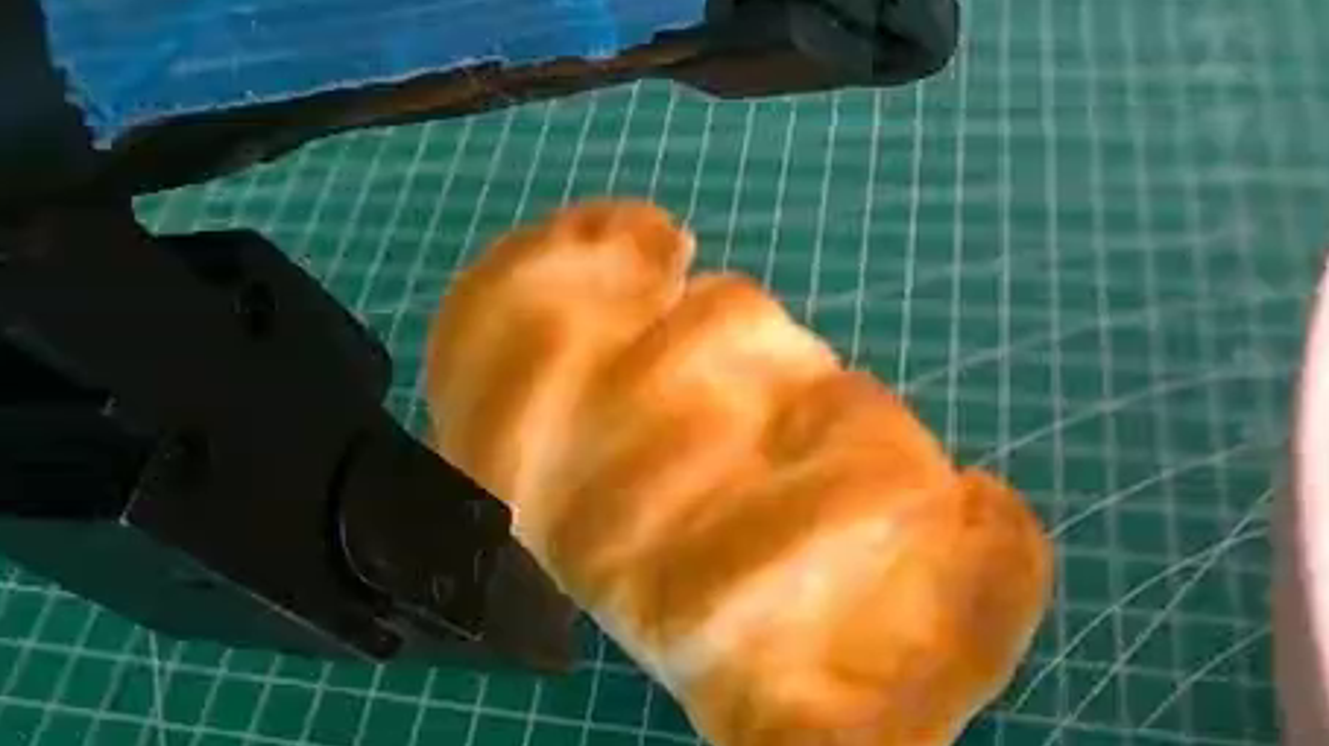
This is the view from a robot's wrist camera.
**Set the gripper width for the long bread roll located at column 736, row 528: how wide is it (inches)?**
It's about 2.2 in across.

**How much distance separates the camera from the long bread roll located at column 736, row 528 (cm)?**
Close to 16.6 cm.

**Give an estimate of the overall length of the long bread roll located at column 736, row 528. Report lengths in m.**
Estimated 0.107 m.

